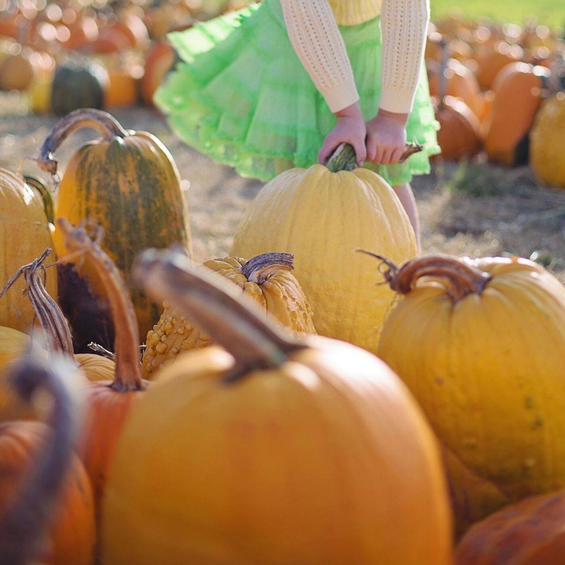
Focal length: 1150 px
the yellow pumpkin at column 117, row 207 physical width (feet): 0.7
real length of the pumpkin stem at column 114, row 300 (feet): 0.6
proximity winner the pumpkin stem at column 114, row 300 vs the pale yellow squash at column 331, row 243: pumpkin stem
